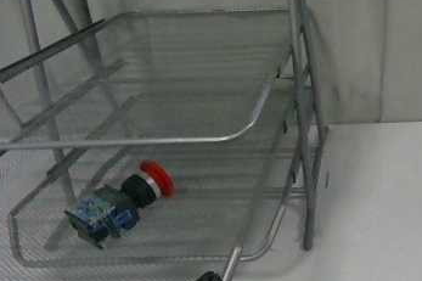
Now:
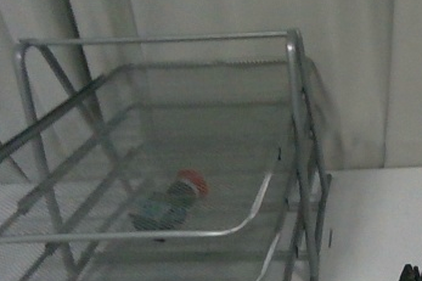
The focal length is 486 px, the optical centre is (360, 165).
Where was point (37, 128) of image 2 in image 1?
[39, 56]
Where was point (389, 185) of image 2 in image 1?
[385, 136]
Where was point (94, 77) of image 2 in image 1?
[94, 19]
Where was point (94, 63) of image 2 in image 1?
[95, 7]
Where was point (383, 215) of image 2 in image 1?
[379, 161]
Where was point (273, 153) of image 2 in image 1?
[271, 71]
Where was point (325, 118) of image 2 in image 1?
[322, 69]
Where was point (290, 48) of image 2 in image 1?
out of view
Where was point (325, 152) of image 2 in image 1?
[322, 104]
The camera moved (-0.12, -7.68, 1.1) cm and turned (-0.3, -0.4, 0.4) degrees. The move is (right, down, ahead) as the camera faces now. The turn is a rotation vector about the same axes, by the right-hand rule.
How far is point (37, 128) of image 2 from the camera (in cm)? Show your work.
Same point in image 1: (39, 56)
Lens distortion: too large to triangulate
Depth ≈ 49.5 cm
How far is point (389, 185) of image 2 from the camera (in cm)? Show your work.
Same point in image 1: (385, 136)
Lens distortion: small
With the camera's turn undone = (385, 136) rotated by (0.3, 0.4, -0.4) degrees = (388, 133)
Shift in y = 133 - 185 = -52 px
Pixels from centre = 133 - 165 = -32 px
Depth = (focal length * move down - pixels from centre * move ahead) / shift = (486 * (-7.68) - (-32) * 1.1) / (-52) = (-3732.48 - (-35.2)) / (-52) = -3697.28 / (-52) = 71.1 cm
